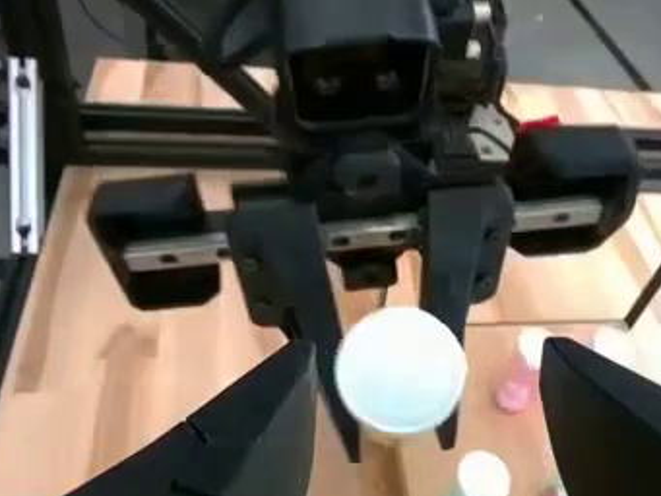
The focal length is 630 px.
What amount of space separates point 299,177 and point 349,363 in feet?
0.342

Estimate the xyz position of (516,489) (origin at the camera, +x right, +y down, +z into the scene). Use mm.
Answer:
(111, 143, 362)

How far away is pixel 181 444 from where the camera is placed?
0.228ft

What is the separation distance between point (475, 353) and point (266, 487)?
37.8cm

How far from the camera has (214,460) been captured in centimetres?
6.6

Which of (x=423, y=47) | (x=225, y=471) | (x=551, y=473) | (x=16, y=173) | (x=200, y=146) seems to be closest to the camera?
(x=225, y=471)

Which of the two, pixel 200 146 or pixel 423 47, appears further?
pixel 200 146

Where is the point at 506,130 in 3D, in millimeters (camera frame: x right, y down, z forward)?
(187, -123, 654)

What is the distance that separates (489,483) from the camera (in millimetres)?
300

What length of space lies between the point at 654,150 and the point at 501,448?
18.59 inches

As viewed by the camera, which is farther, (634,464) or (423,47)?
(423,47)

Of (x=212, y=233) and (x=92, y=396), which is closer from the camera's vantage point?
(x=212, y=233)

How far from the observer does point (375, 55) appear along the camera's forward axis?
185 millimetres

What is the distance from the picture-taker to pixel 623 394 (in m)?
0.081

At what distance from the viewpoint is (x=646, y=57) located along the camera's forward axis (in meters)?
2.685

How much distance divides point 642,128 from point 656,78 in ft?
7.196

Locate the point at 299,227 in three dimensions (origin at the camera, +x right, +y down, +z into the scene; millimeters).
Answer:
(-9, -6, 196)

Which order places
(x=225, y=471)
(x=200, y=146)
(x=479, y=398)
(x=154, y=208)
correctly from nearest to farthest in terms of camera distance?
1. (x=225, y=471)
2. (x=154, y=208)
3. (x=479, y=398)
4. (x=200, y=146)

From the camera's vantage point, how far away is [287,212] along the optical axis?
0.197 metres

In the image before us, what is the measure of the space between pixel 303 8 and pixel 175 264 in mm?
98

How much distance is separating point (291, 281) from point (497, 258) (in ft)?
0.238

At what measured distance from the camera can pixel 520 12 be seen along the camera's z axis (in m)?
2.855

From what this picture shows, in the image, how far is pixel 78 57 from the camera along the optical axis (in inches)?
28.39
